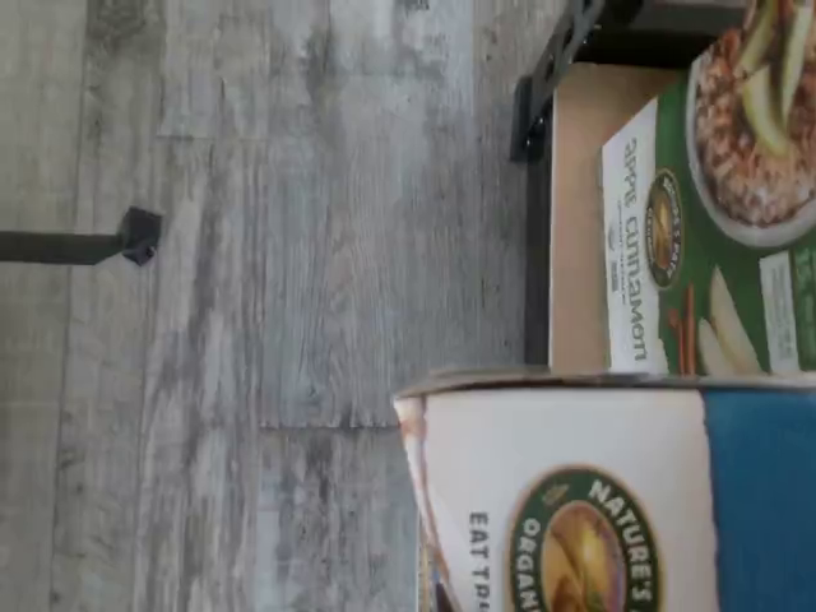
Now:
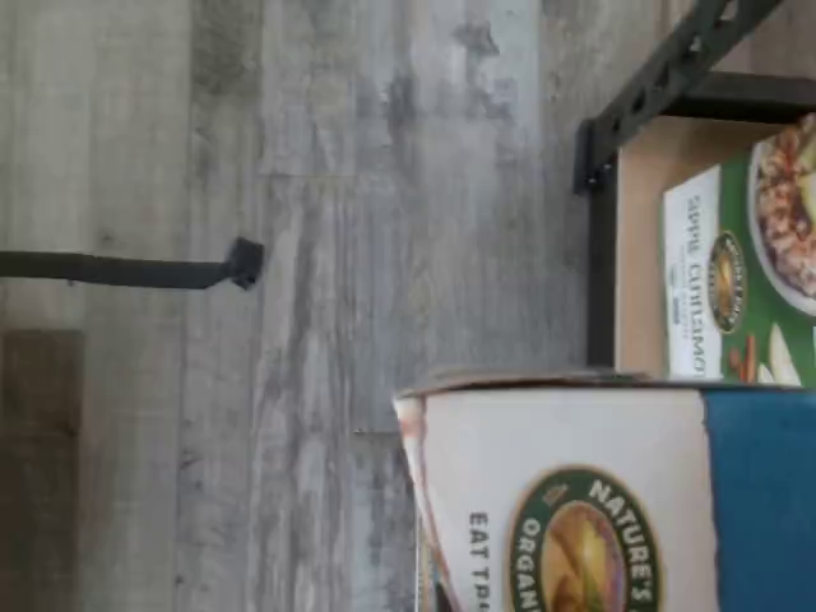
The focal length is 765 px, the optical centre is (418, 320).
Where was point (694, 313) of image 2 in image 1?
[631, 273]
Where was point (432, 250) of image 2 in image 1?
[354, 222]
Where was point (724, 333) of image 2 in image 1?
[662, 290]
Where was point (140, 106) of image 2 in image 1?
[28, 62]
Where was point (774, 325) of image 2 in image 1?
[714, 268]
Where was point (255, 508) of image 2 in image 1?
[145, 514]
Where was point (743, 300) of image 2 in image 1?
[681, 246]
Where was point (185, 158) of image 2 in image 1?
[75, 119]
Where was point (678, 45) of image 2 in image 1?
out of view
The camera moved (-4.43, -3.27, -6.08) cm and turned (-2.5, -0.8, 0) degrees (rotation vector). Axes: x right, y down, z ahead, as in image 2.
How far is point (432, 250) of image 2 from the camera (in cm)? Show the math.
Same point in image 1: (354, 222)
Lens distortion: small
With the camera's turn undone = (354, 222) rotated by (2.5, 0.8, 0) degrees = (364, 188)
Shift in x = 364 - 432 = -68 px
Pixels from centre = 364 - 418 = -54 px
Depth = (focal length · move right - pixels from centre · move ahead) / shift = (765 · (-4.43) - (-54) · (-6.08)) / (-68) = (-3388.95 - 328.32) / (-68) = -3717.27 / (-68) = 54.7 cm
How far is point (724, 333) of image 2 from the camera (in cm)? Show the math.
Same point in image 1: (662, 290)
Lens distortion: small
With the camera's turn undone = (662, 290) rotated by (2.5, 0.8, 0) degrees = (674, 256)
Shift in y = 256 - 333 = -77 px
Pixels from centre = 256 - 320 = -64 px
Depth = (focal length · move down - pixels from centre · move ahead) / shift = (765 · (-3.27) - (-64) · (-6.08)) / (-77) = (-2501.55 - 389.12) / (-77) = -2890.67 / (-77) = 37.5 cm
